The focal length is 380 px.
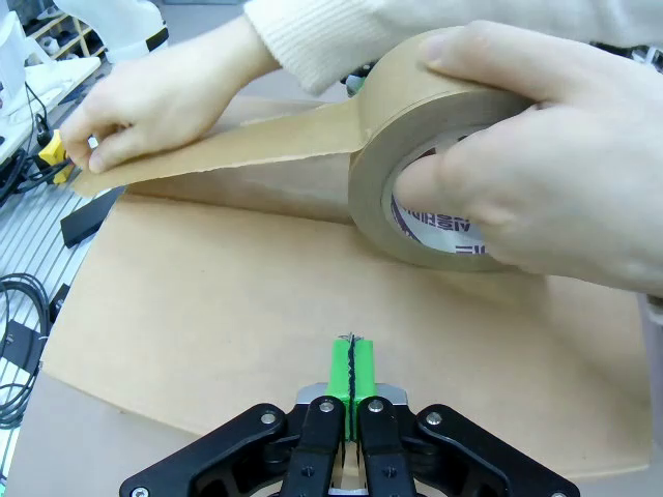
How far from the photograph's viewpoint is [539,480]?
2.67 inches

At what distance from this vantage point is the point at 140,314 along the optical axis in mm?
170

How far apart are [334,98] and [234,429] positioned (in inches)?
17.49

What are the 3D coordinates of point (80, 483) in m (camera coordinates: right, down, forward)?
(-0.193, 0.173, 0.201)

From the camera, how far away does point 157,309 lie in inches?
6.77

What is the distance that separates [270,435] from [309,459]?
0.048ft

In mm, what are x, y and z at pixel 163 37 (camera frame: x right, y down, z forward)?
(-286, -368, 512)

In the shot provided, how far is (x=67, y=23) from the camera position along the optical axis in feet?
6.160

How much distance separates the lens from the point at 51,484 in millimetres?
194

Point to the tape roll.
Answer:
(377, 187)

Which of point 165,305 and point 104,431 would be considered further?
point 104,431

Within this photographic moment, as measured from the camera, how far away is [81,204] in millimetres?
545

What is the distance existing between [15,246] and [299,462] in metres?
0.699

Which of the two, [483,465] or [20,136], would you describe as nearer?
[483,465]

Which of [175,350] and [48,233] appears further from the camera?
[48,233]

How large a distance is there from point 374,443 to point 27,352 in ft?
1.747

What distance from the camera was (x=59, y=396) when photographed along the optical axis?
0.778 ft

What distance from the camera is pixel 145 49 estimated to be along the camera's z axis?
49.3cm
